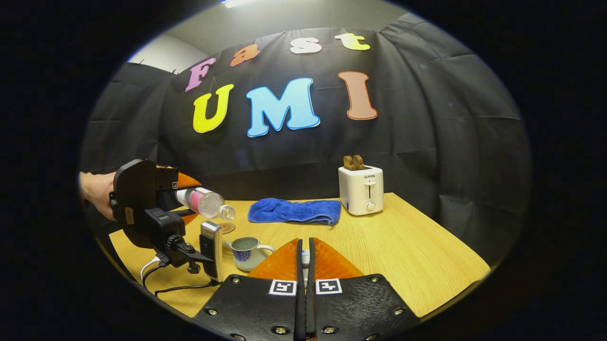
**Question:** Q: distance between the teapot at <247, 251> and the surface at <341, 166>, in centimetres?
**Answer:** Just about 53.0 cm.

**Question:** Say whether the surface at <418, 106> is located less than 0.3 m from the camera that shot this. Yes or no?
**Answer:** No

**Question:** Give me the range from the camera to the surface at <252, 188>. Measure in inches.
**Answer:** I'd estimate 28.2 in.

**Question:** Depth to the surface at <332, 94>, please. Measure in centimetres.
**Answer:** It's about 59.1 cm away.

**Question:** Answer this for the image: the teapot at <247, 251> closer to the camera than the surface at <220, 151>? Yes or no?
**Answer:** Yes

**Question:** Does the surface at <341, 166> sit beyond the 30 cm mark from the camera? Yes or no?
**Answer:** Yes

